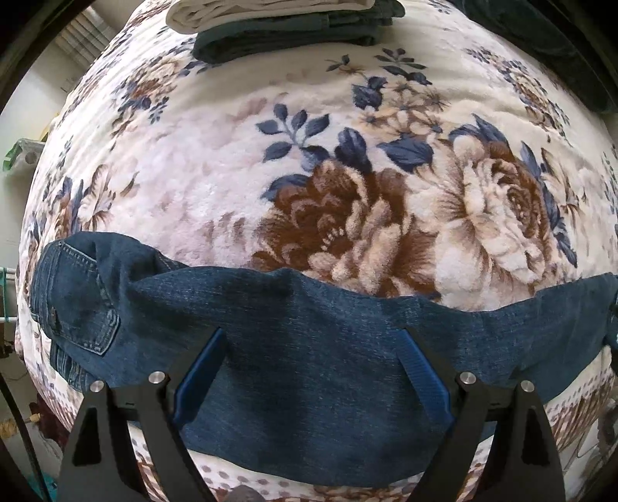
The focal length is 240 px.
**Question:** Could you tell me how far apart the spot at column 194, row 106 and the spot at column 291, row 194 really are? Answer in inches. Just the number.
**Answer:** 6.6

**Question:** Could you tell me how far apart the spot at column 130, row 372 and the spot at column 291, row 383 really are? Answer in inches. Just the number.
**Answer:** 6.3

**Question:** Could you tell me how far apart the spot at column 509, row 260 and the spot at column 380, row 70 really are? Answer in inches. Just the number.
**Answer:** 10.5

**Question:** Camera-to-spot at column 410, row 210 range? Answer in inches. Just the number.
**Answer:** 7.7

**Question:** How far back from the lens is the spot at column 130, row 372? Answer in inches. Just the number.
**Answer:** 6.2

